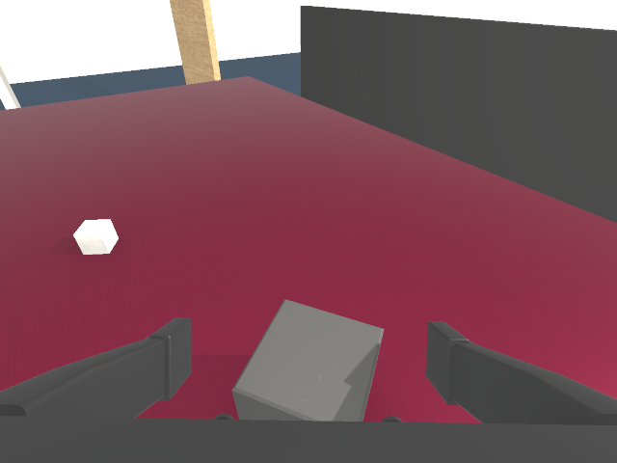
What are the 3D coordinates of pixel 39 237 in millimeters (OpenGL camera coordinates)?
(-243, -6, -300)

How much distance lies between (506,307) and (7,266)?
15.28 inches

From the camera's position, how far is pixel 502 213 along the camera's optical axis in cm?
33.5

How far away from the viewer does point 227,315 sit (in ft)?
0.756

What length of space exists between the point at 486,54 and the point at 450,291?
1.482ft

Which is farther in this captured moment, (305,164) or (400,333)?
(305,164)

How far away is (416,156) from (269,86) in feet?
1.455

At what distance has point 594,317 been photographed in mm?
231

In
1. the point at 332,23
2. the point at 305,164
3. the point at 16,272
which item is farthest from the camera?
the point at 332,23

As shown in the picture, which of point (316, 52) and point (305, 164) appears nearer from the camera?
point (305, 164)

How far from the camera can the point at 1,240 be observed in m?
0.296

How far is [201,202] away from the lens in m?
0.350

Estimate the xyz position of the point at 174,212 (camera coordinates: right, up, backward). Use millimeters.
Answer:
(-135, 19, -334)

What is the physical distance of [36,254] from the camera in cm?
28.2

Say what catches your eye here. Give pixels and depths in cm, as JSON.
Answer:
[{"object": "cube", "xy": [309, 367], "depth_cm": 14.3}]

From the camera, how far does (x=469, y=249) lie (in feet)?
0.950

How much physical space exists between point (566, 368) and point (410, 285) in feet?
0.340

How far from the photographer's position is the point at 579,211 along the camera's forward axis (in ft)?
1.112
